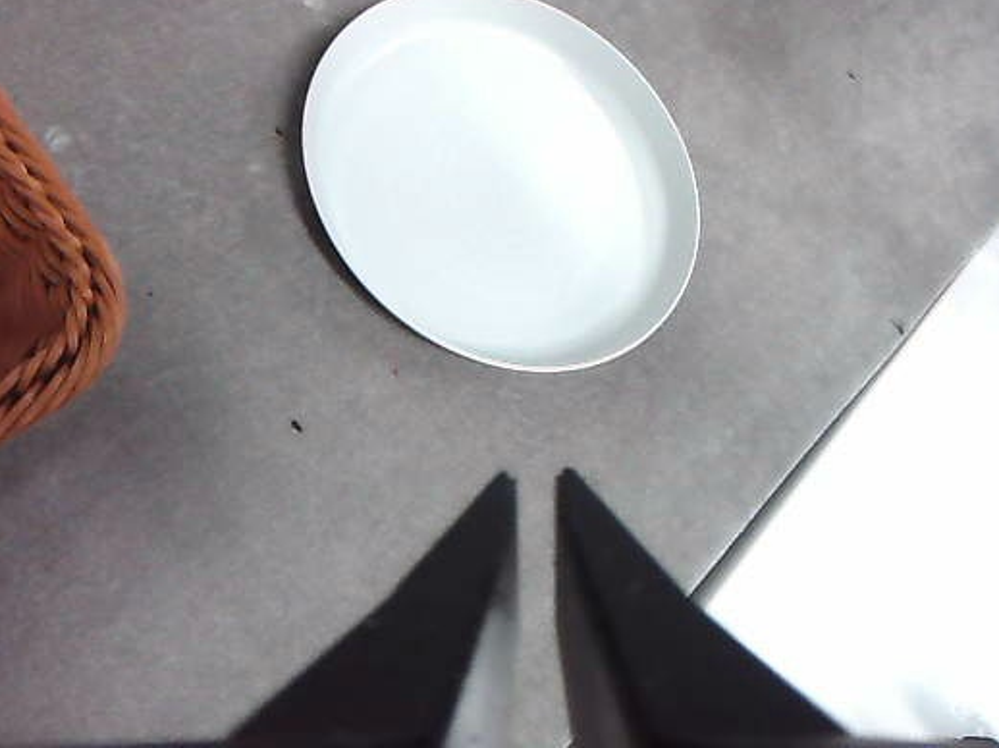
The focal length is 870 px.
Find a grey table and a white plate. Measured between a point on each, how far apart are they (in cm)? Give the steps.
Grey table: pixel (830, 76), depth: about 52.8 cm
White plate: pixel (498, 176), depth: about 39.6 cm
Gap across the image: about 20.8 cm
Depth gap = 52.8 - 39.6 = 13.2 cm
Total distance = sqrt(gap across the image^2 + depth gap^2) = sqrt(20.8^2 + 13.2^2) = 24.6 cm
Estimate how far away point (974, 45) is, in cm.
60.5
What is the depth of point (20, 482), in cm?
28.1
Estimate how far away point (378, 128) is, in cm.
37.7
